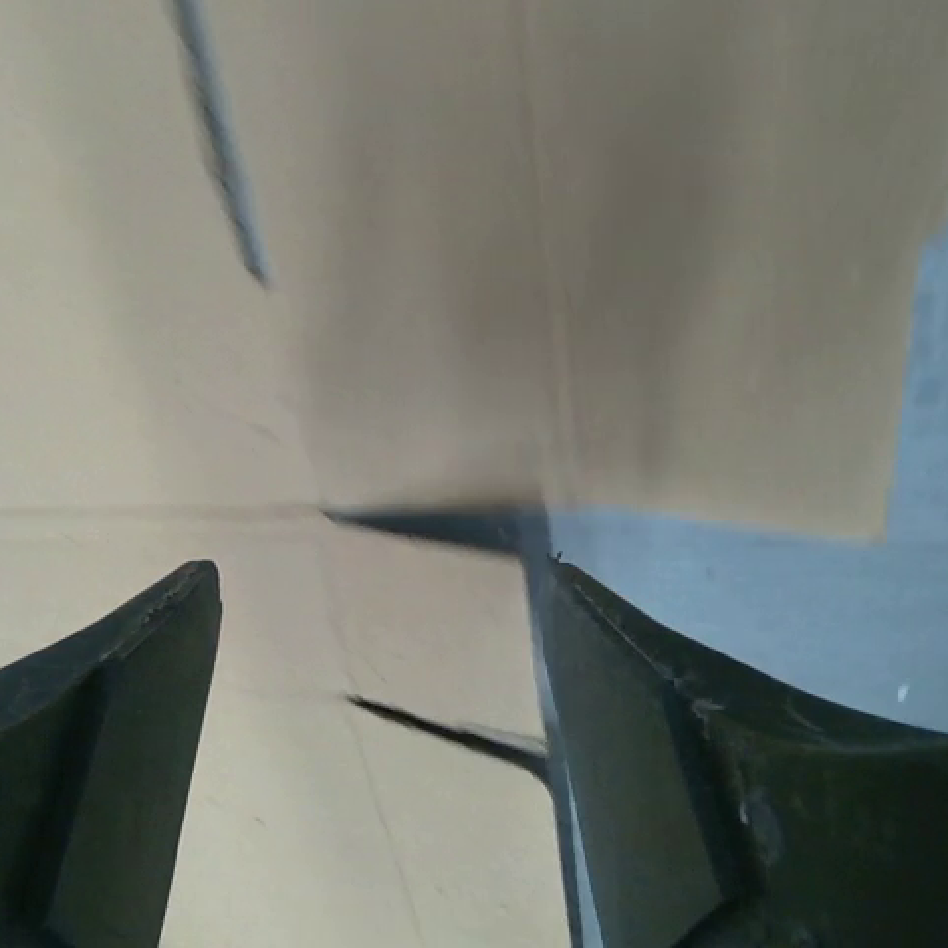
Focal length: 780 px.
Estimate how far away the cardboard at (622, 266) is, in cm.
15.0
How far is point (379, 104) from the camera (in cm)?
14.9
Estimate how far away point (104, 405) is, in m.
0.207
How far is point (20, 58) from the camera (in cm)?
16.6
